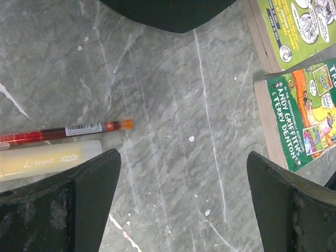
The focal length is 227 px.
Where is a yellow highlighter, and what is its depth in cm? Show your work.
Location: (33, 160)
Edge pixels: (32, 147), (37, 175)
Span in pixels = √((37 − 32)² + (175 − 147)²) = 28 px
Real span ≈ 2.3 cm
Distance from the camera = focal length × real span ÷ span in pixels = 227 × 2.3 ÷ 28 = 18.6 cm
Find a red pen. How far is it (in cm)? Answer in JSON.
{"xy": [59, 131], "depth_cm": 19.3}
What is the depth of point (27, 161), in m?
0.18
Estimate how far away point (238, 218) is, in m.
0.30
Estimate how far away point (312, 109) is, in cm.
32.7
